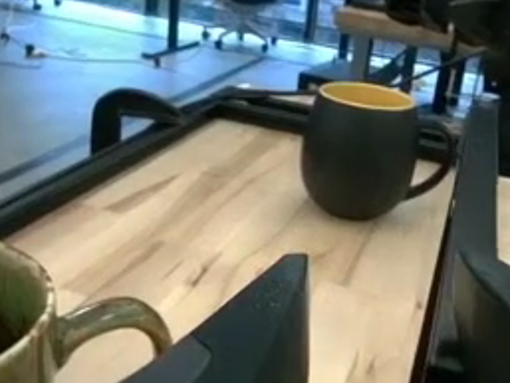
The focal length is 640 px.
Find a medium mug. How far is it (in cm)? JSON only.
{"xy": [360, 147], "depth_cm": 57.0}
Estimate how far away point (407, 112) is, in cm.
57.8
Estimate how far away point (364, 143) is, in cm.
56.9
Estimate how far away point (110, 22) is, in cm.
532.8
